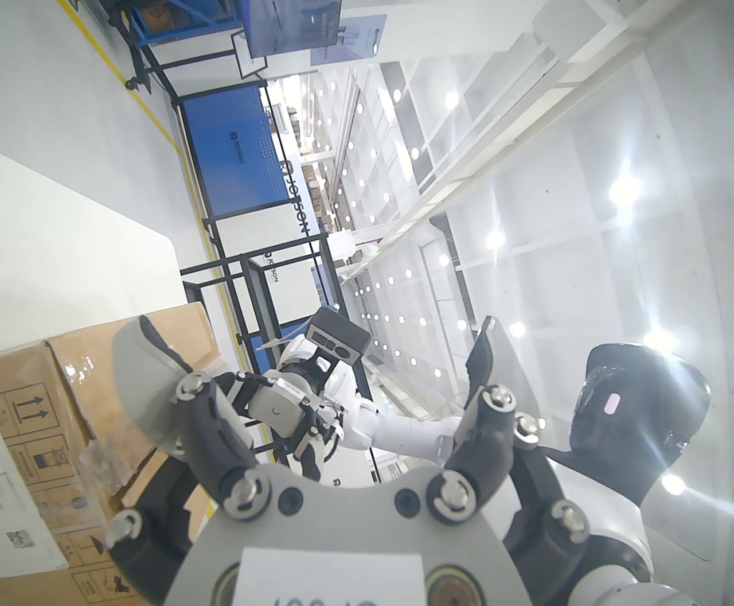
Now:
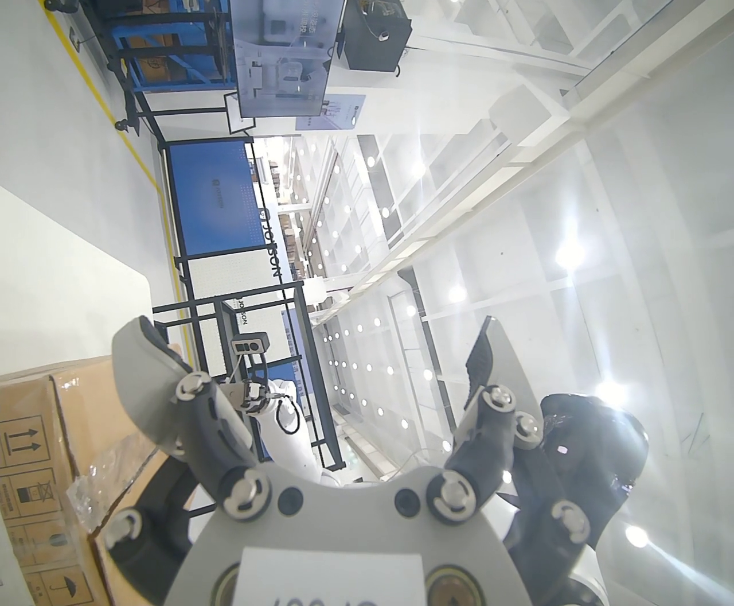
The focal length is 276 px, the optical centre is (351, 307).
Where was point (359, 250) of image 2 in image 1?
[388, 198]
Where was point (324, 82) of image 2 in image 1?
[338, 6]
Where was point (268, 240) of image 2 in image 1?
[292, 194]
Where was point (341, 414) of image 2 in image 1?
[375, 364]
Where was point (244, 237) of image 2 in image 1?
[267, 192]
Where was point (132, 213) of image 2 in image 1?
[155, 177]
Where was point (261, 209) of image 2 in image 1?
[282, 162]
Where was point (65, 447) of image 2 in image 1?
[74, 412]
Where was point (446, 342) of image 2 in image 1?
[482, 291]
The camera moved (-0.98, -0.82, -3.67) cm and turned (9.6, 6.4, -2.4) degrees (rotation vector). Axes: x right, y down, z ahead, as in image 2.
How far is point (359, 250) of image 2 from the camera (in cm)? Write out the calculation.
Match in image 1: (388, 198)
Lens distortion: small
Without the rotation = (388, 198) rotated by (-9.6, -6.4, 2.4) degrees = (359, 250)
Disparity in x = 359 - 359 = 0 px, too small to triangulate
Depth ≈ 672.8 cm
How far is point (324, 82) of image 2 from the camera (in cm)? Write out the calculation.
Match in image 1: (338, 6)
Lens distortion: too large to triangulate
Depth ≈ 241.1 cm
